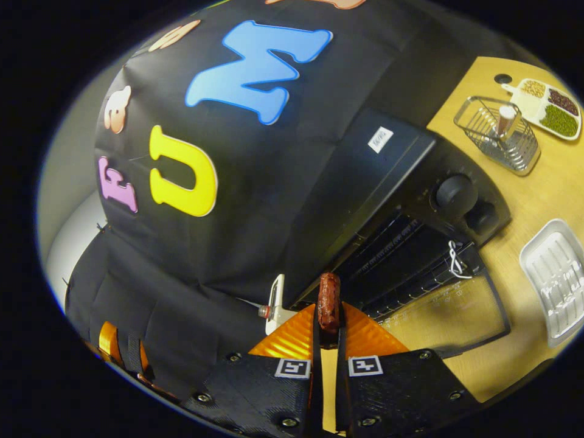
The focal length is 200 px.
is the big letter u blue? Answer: no, it's yellow
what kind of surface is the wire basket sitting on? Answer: a light wood-look tabletop
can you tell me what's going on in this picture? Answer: a gripper is holding a reddish-brown sausage-like item near a black oven-like appliance, with colorful letters on a black backdrop and a wire basket and white trays on the table.
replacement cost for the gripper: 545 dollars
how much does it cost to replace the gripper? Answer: replacing the gripper costs 545 dollars.
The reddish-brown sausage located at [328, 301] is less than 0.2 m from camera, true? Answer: Yes
